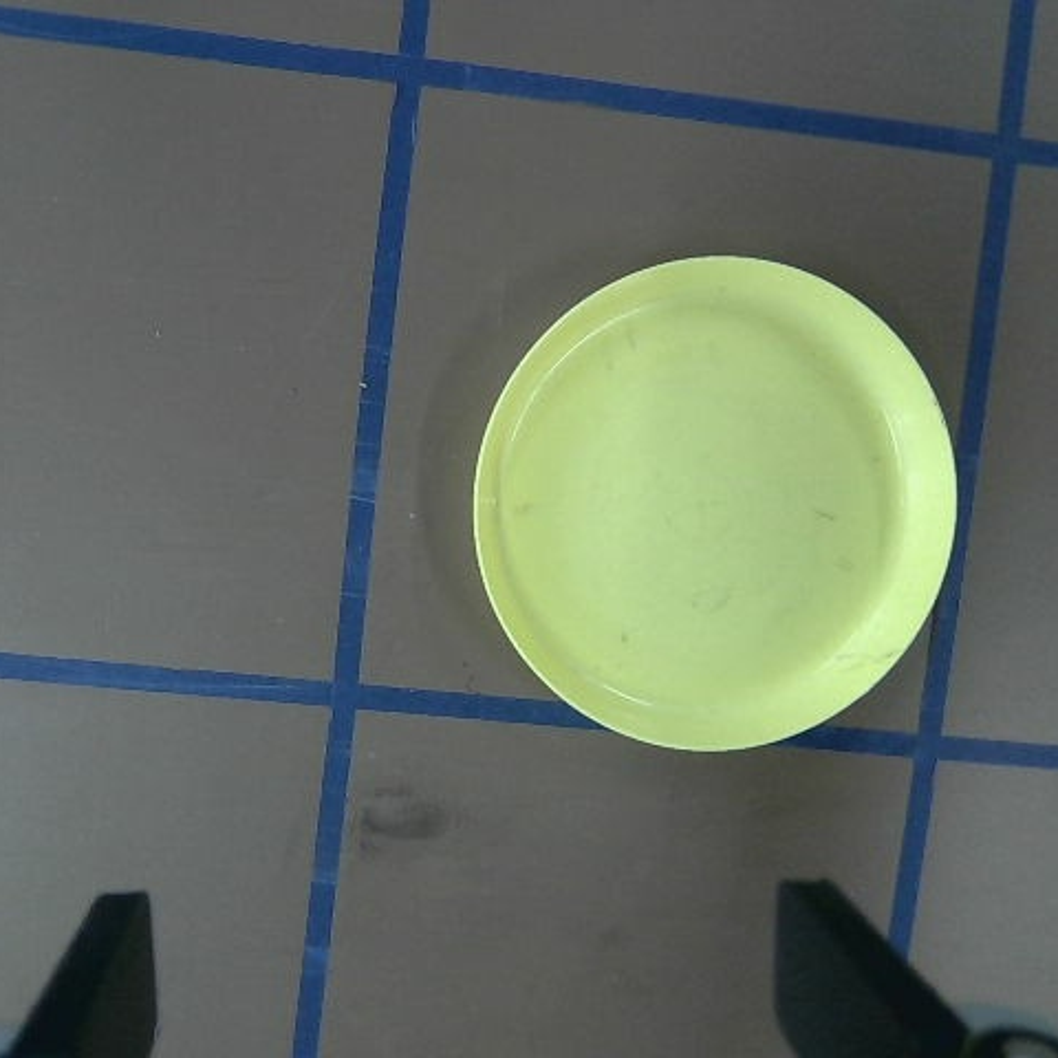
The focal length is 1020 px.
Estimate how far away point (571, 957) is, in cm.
40.8
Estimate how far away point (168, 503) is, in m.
0.385
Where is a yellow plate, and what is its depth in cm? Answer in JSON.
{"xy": [715, 501], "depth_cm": 39.4}
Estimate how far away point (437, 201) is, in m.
0.382
